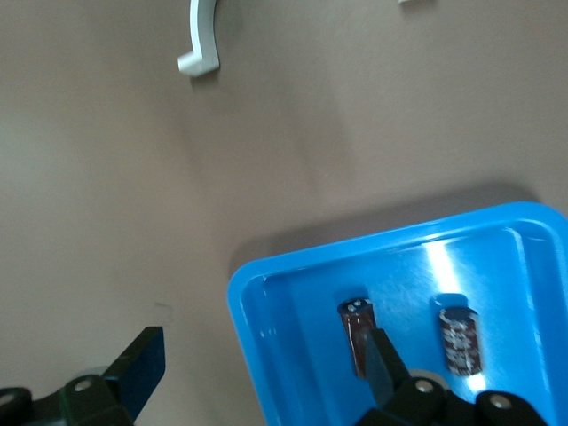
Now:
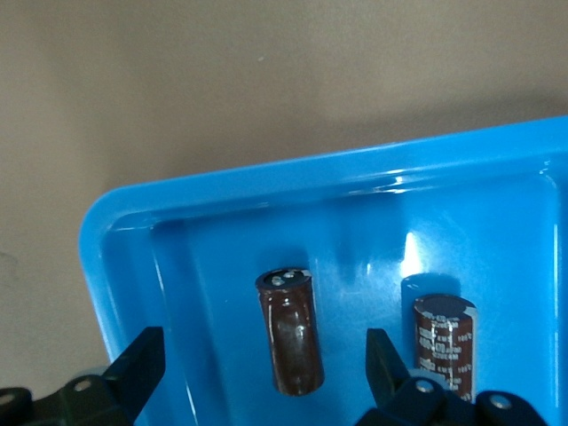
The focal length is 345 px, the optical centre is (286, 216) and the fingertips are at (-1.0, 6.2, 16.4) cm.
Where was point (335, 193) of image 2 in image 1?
[381, 251]
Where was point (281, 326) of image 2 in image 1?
[357, 336]
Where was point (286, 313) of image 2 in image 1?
[359, 328]
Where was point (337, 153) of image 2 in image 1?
[379, 233]
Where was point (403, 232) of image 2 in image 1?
[427, 270]
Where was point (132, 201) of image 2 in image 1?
[258, 269]
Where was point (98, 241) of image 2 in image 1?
[240, 295]
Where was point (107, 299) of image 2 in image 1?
[246, 328]
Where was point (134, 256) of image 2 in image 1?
[256, 299]
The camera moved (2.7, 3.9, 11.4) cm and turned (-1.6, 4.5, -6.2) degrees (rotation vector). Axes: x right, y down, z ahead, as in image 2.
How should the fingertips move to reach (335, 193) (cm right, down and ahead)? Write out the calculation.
In image 1: (381, 251)
Lens distortion: small
Corrected for the turn = (381, 251) rotated by (1.6, -4.5, 6.2) degrees = (349, 249)
Parallax in y = 249 - 193 = 56 px
Pixels from centre = 249 - 216 = 33 px
Depth = (focal length × move down - pixels from centre × move ahead) / parallax = (345 × 3.9 - 33 × 11.4) / 56 = (1345.5 - 376.2) / 56 = 969.3 / 56 = 17.3 cm
Right of the camera = (x - centre x) × depth / focal length = (335 - 286) × 17.3 / 345 = 2.5 cm
Down from the camera = (y - centre y) × depth / focal length = (193 - 216) × 17.3 / 345 = -1.2 cm
Offset = (right, down, depth) - fingertips = (2.5, -1.2, 17.3) - (-1.0, 6.2, 16.4) = (3.5, -7.4, 0.9) cm
Between the fingers? no
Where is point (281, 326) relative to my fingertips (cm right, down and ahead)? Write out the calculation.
In image 1: (357, 336)
Lens distortion: small
Corrected for the turn = (357, 336) rotated by (1.6, -4.5, 6.2) degrees = (316, 329)
Parallax in x = 316 - 281 = 35 px
Pixels from centre = 316 - 286 = 30 px
Depth = (focal length × move right - pixels from centre × move ahead) / parallax = (345 × 2.7 - 30 × 11.4) / 35 = (931.5 - 342) / 35 = 589.5 / 35 = 16.8 cm
Right of the camera = (x - centre x) × depth / focal length = (281 - 286) × 16.8 / 345 = -0.2 cm
Down from the camera = (y - centre y) × depth / focal length = (326 - 216) × 16.8 / 345 = 5.4 cm
Offset = (right, down, depth) - fingertips = (-0.2, 5.4, 16.8) - (-1.0, 6.2, 16.4) = (0.8, -0.8, 0.4) cm
Between the fingers? maybe
